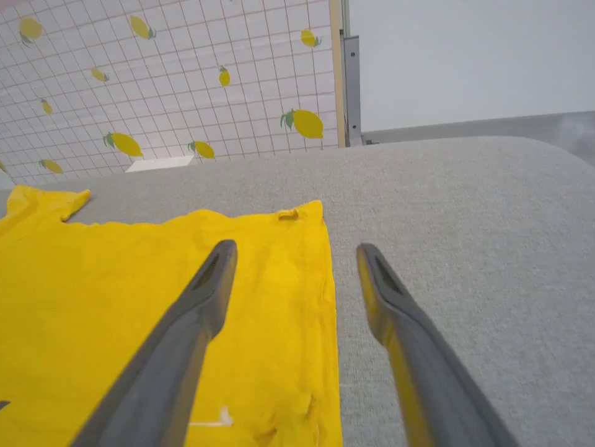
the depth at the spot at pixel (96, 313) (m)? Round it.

about 0.23 meters

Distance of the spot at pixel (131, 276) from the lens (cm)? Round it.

about 26 centimeters

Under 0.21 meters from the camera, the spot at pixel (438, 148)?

no

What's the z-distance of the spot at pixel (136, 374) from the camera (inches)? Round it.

about 2 inches

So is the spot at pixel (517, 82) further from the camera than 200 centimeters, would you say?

no

